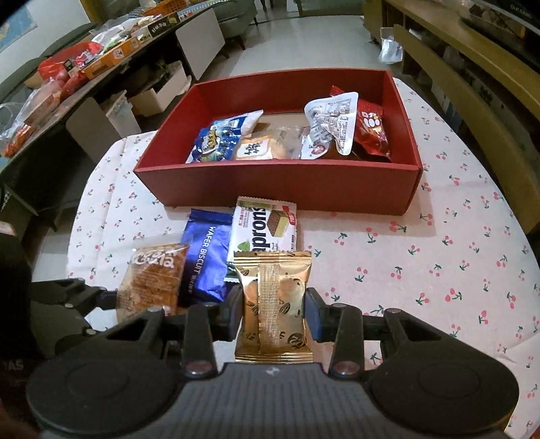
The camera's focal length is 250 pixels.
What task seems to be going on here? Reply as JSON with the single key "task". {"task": "moving snack packets between the table and an open box"}
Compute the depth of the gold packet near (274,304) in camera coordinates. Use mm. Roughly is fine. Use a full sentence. From the lens, the gold packet near (274,304) is about 136mm away.
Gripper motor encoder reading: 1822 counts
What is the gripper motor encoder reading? 1822 counts
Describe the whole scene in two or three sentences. A black gripper reaches over a table covered with a white speckled cloth, where several snack packets lie near an open red box with more packets in it. Another black robotic device is at the left edge next to a brownish packet. More tables, boxes and packets are visible in the background.
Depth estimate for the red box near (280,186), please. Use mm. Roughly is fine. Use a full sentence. The distance between the camera and the red box near (280,186) comes out to 223mm.
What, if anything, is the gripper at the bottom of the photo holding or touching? It appears to be holding a gold packet between its two black fingers.
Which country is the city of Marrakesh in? Morocco
